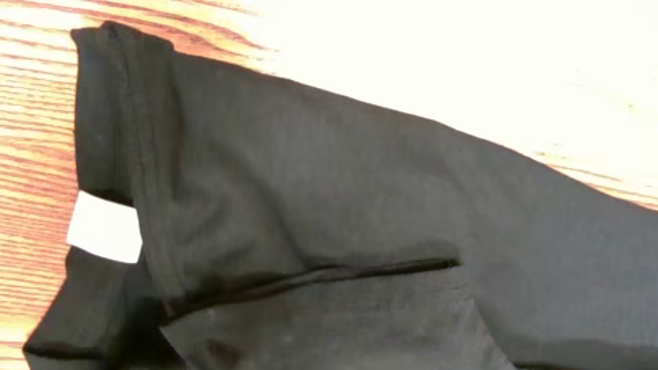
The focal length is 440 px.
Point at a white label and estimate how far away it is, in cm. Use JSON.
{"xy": [103, 235], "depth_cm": 20.8}
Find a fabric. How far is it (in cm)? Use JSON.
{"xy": [384, 277], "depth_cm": 23.5}
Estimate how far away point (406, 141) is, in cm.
21.8
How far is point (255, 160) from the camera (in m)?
0.209
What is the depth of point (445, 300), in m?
0.241
